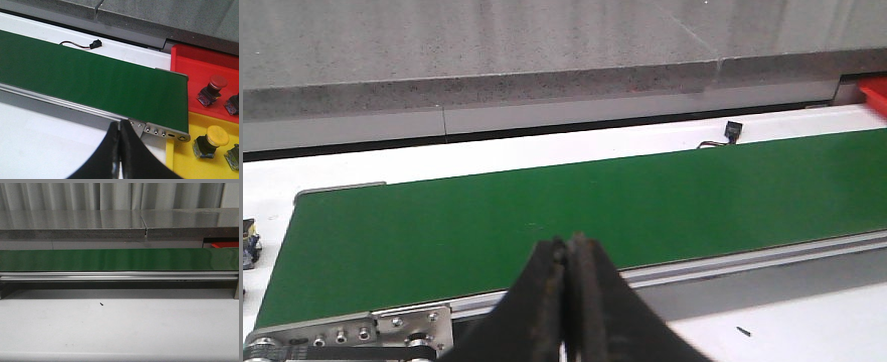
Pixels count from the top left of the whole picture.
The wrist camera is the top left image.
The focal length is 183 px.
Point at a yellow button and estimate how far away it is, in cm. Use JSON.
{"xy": [213, 139], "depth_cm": 31.7}
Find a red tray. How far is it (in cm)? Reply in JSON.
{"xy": [194, 68], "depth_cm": 55.2}
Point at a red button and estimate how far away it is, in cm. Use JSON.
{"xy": [214, 83], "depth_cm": 40.8}
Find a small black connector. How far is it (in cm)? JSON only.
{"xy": [96, 44], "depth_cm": 56.1}
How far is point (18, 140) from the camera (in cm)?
35.1
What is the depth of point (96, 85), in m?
0.371
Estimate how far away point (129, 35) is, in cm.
58.8
